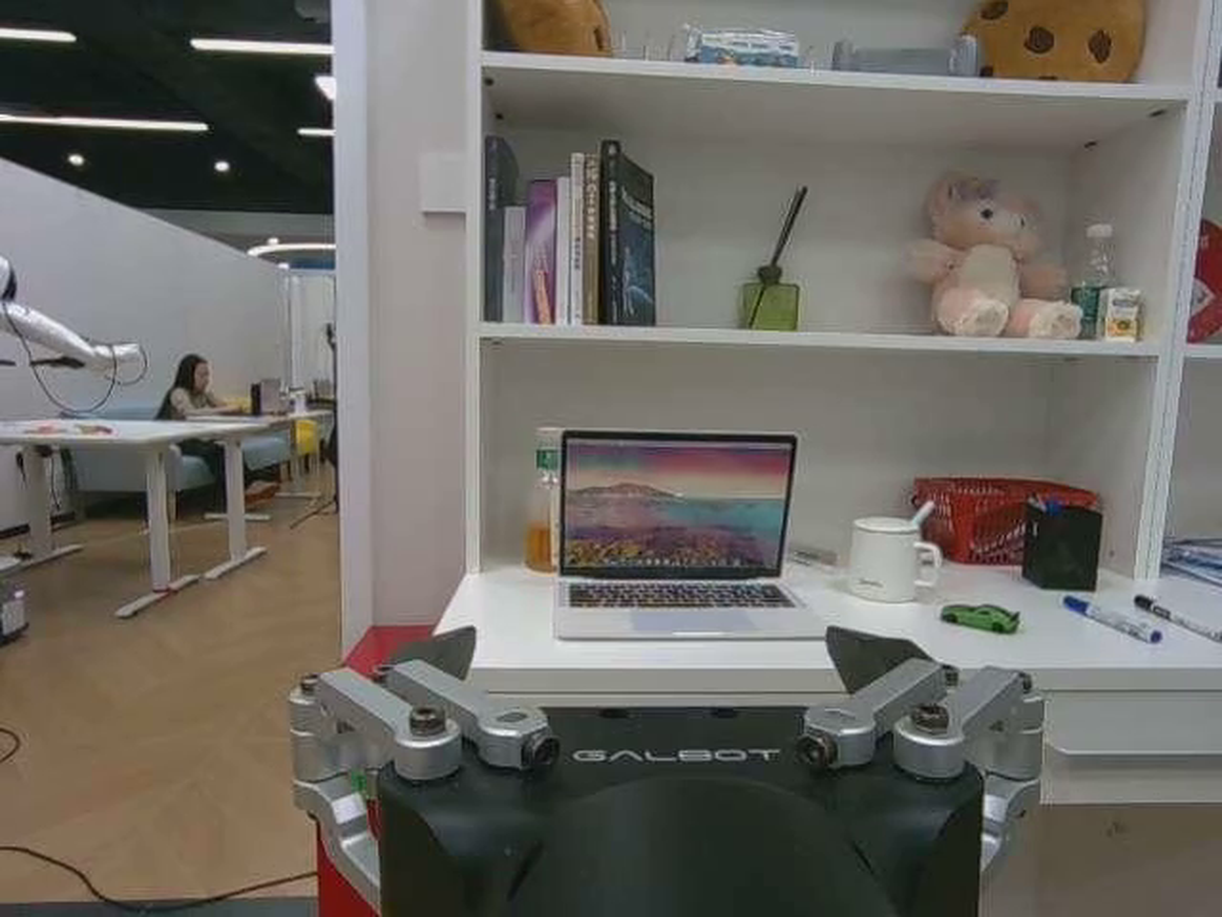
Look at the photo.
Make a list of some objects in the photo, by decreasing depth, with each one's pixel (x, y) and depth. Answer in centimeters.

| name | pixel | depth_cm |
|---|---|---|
| green reed diffuser | [768, 302] | 120.6 |
| pink teddy bear | [982, 272] | 114.3 |
| red plastic basket | [974, 520] | 112.9 |
| clear water bottle | [1096, 274] | 111.5 |
| book | [627, 190] | 108.4 |
| book | [512, 308] | 106.7 |
| book | [562, 279] | 105.3 |
| book | [539, 258] | 105.0 |
| book | [590, 264] | 103.3 |
| book | [501, 167] | 102.8 |
| book | [577, 178] | 102.2 |
| black pen holder | [1060, 545] | 101.1 |
| silver laptop | [663, 535] | 97.1 |
| white mug | [890, 560] | 93.8 |
| green toy car | [990, 618] | 84.0 |
| marker pen | [1142, 631] | 83.5 |

